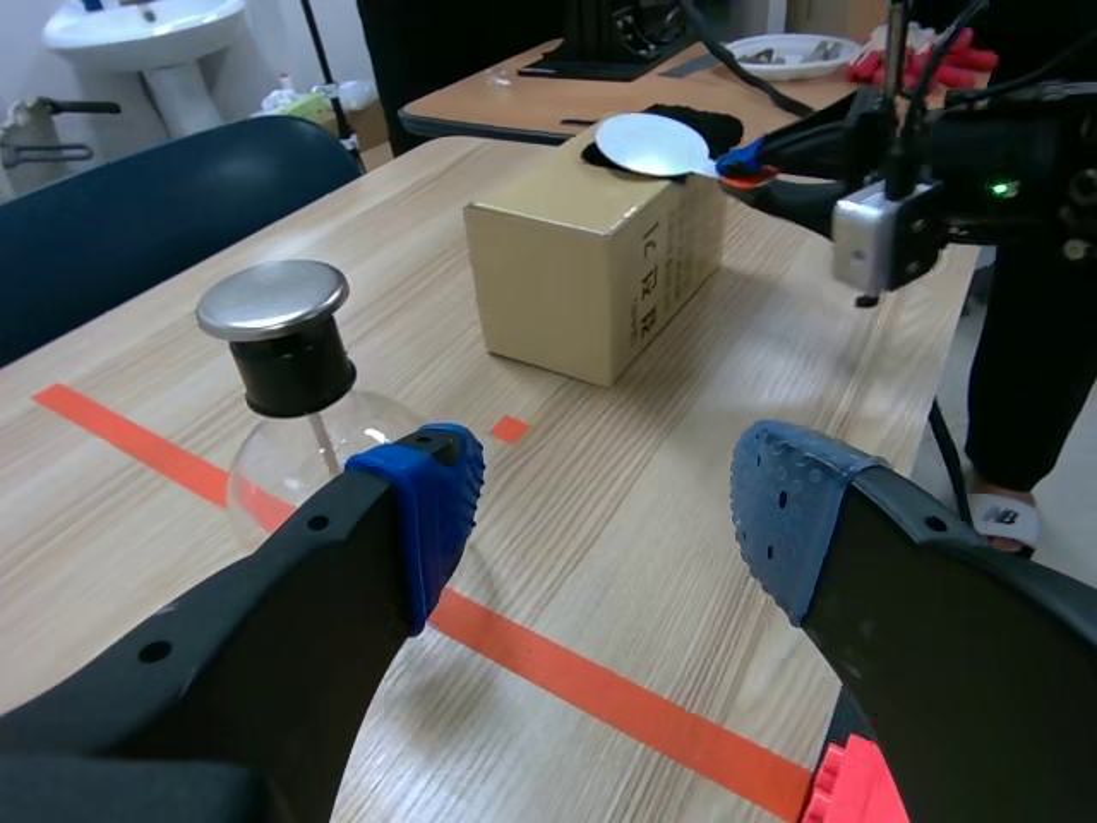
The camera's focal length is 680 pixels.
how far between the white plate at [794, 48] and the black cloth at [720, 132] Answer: 641 millimeters
